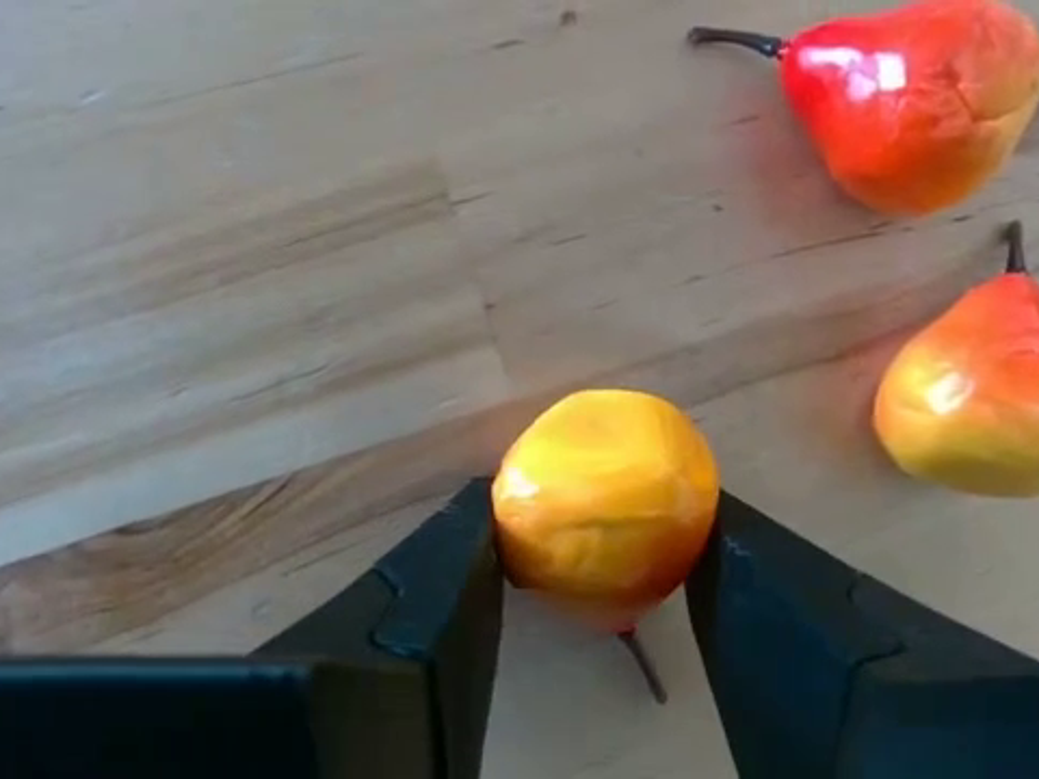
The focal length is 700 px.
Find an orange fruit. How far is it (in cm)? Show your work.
Location: (607, 485)
Endpoints: (554, 599), (658, 397)
Span in the image = √((658 - 554)² + (599 - 397)²) = 227 px
Physical span ≈ 2.9 cm
Distance from the camera = focal length × physical span / span in the image = 700 × 2.9 / 227 = 8.9 cm
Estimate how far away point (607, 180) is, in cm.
11.4
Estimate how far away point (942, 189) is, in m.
0.102
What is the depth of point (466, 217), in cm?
11.1
